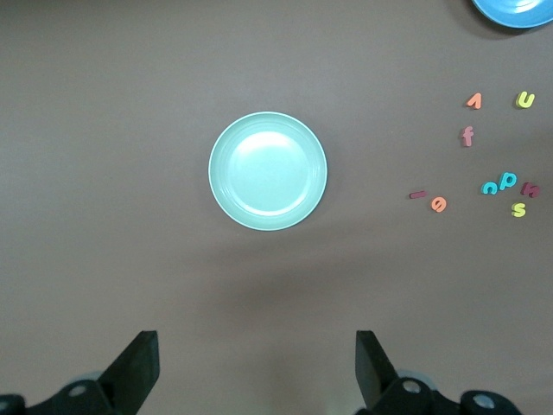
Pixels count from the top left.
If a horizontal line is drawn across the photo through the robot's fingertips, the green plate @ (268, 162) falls above it.
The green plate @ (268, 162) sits 436 mm from the gripper's fingertips.
